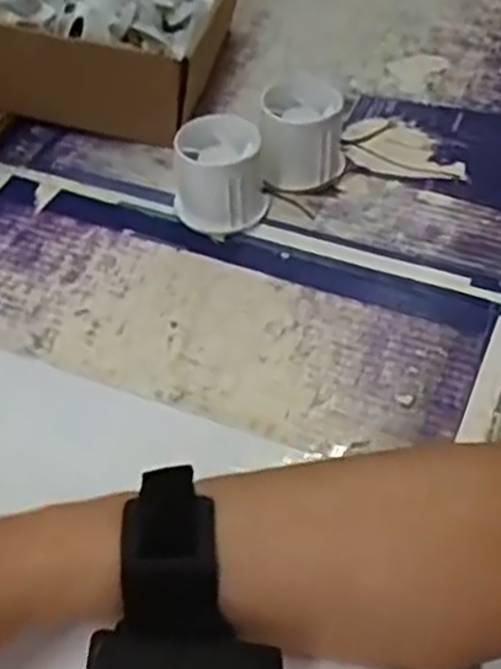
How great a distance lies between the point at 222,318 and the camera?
0.457 metres

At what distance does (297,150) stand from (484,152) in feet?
0.431

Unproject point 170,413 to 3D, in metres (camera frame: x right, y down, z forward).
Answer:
(-0.042, 0.041, 0.418)

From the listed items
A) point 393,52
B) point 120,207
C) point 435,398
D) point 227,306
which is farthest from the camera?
point 393,52

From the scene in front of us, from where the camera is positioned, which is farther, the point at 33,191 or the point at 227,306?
the point at 33,191

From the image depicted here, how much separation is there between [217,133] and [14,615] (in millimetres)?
307

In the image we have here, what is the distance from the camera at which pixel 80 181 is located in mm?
537

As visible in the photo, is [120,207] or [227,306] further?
[120,207]

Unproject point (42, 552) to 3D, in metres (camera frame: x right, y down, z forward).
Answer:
(-0.082, 0.086, 0.312)

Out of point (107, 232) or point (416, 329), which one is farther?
point (107, 232)

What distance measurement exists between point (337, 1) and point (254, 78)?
113mm

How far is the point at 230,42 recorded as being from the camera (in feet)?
2.176

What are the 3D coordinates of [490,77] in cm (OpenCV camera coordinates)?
(17.6, -18.8, 59.5)

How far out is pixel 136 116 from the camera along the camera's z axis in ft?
1.793

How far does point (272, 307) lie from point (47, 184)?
0.184 meters

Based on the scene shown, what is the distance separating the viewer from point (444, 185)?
0.519 meters

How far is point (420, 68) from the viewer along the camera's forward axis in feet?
2.023

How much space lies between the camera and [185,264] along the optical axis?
0.485 meters

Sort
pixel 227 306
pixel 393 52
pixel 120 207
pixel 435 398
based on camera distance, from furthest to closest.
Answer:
pixel 393 52 → pixel 120 207 → pixel 227 306 → pixel 435 398

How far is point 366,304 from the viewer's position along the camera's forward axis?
458 mm

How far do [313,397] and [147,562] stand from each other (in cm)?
15.3

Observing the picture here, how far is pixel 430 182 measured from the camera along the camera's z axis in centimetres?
52.1

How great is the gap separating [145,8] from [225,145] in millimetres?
155
